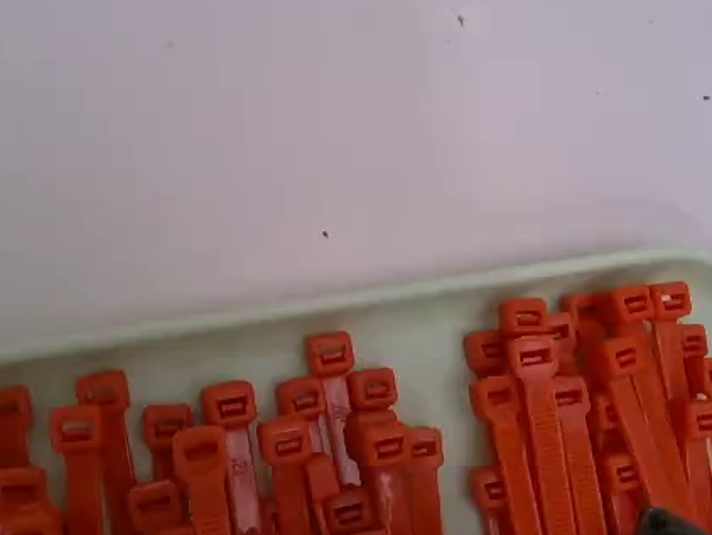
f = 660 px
How far do you reckon the surface at (x=594, y=417) is from the surface at (x=454, y=135)? Round it.
3 inches.
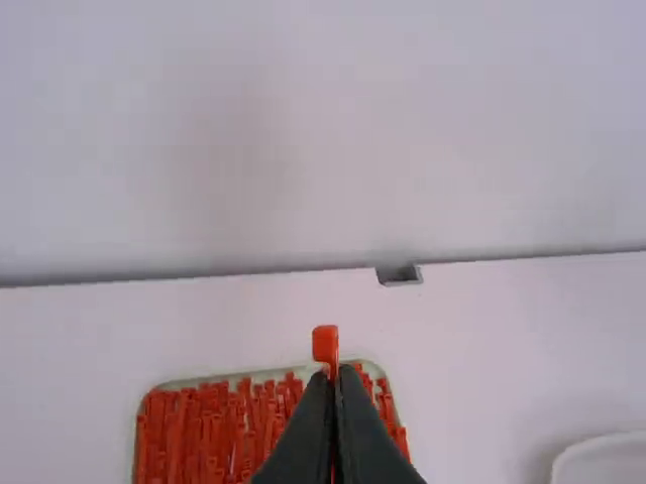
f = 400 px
How far do you reckon the surface at (x=373, y=82) is from the surface at (x=626, y=251)?
Options: 5 inches | 11 inches | 24 inches
24 inches
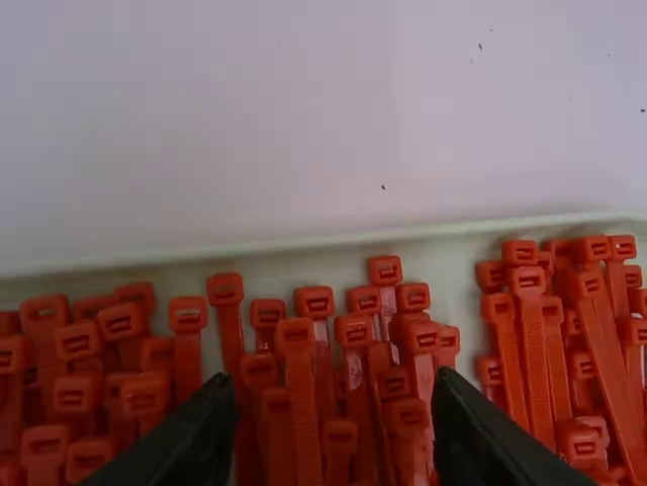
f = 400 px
How far do you reckon the surface at (x=17, y=447) is from the surface at (x=507, y=32)?
Options: 8 inches | 4 inches
8 inches
